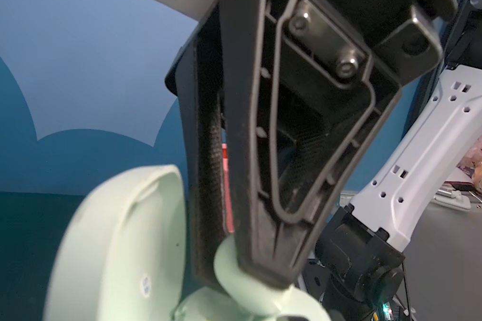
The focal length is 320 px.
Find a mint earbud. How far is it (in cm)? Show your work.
Pixel: (251, 296)
Edge pixels: (216, 252), (280, 309)
Apparent span = √((280 − 216)² + (309 − 252)²) = 86 px
Real span ≈ 1.9 cm
Depth = focal length × real span ÷ apparent span = 320 × 1.9 ÷ 86 = 7.1 cm
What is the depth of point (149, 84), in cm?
54.2
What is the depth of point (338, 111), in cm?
10.8
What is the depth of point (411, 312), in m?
0.452
